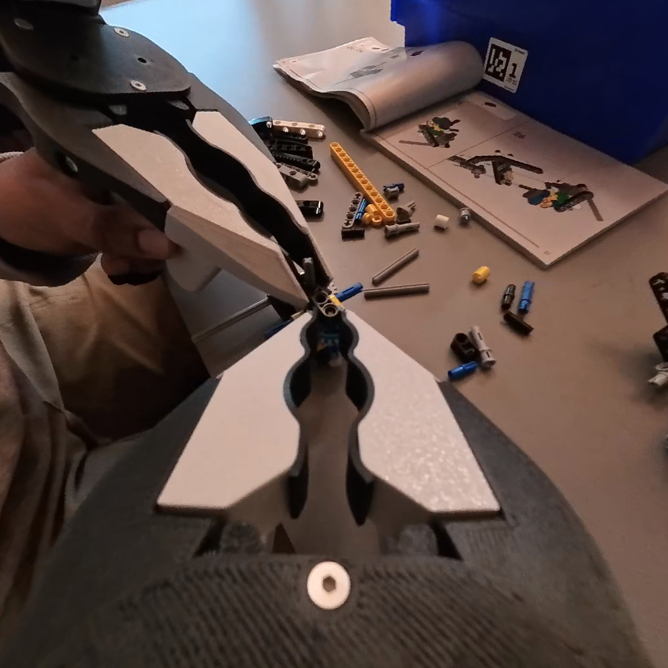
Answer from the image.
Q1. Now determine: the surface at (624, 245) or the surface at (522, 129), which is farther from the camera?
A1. The farther one is the surface at (522, 129).

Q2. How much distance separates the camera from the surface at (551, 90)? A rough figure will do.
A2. Depth: 11 inches.

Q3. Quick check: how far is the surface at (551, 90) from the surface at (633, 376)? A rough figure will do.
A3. roughly 9 inches

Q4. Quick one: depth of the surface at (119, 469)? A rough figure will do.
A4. 3 inches or so.

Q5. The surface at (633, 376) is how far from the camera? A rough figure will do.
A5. Looks like 7 inches.

